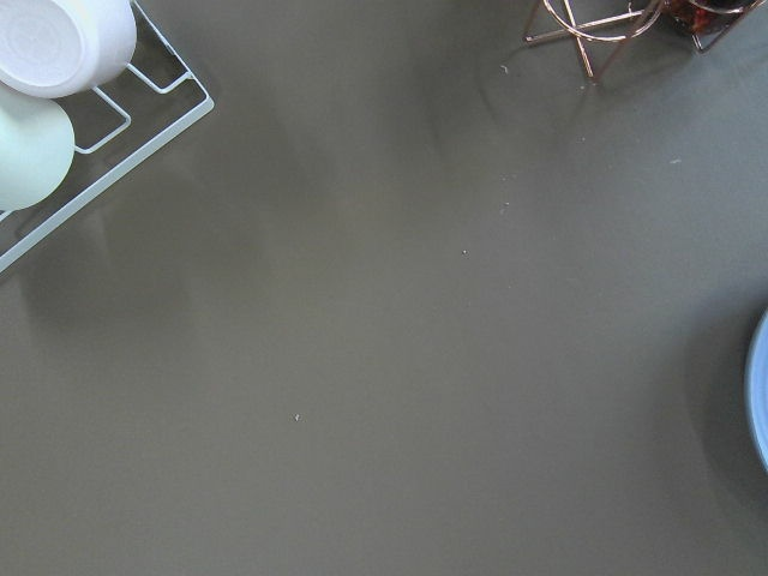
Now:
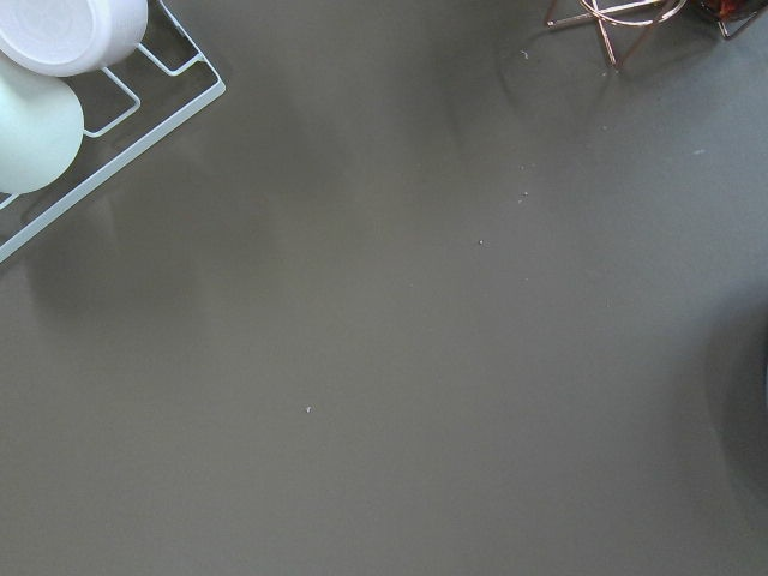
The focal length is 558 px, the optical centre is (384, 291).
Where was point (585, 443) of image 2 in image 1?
[568, 447]
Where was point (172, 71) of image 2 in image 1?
[161, 89]
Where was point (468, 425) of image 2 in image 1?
[454, 431]
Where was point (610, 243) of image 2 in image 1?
[590, 251]
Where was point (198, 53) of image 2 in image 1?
[187, 71]
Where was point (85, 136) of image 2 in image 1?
[77, 153]
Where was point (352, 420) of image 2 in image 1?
[340, 428]
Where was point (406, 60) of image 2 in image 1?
[389, 76]
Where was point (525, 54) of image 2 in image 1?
[505, 69]
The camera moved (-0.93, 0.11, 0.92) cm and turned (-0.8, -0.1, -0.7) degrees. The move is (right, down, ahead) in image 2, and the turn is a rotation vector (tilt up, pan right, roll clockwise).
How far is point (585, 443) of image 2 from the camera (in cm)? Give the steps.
Match in image 1: (568, 447)
Lens distortion: small
Without the rotation = (568, 447) rotated by (0.8, 0.1, 0.7) degrees = (567, 441)
Parallax in x = 567 − 585 = -18 px
Pixels from centre = 567 − 384 = 183 px
Depth = (focal length × move right − pixels from centre × move ahead) ÷ parallax = (558 × (-0.93) − 183 × 0.92) ÷ (-18) = (-518.94 − 168.36) ÷ (-18) = -687.3 ÷ (-18) = 38.2 cm
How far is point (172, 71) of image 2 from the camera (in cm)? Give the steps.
Match in image 1: (161, 89)
Lens distortion: small
Without the rotation = (161, 89) rotated by (0.8, 0.1, 0.7) degrees = (164, 78)
Parallax in x = 164 − 172 = -8 px, too small to triangulate
Depth by eye ≈ 40.6 cm
